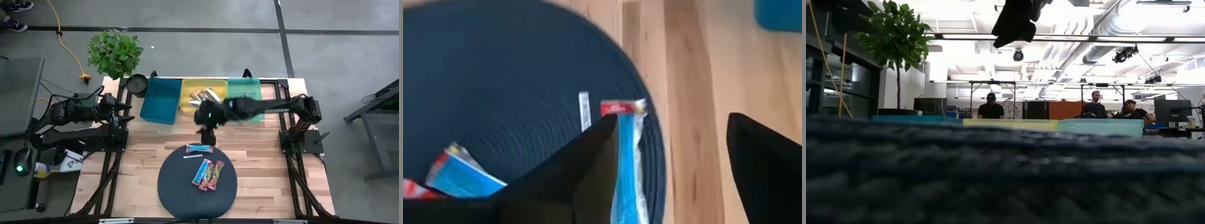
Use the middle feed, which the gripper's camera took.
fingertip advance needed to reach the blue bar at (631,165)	5.2 in
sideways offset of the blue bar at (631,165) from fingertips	left 0.8 in
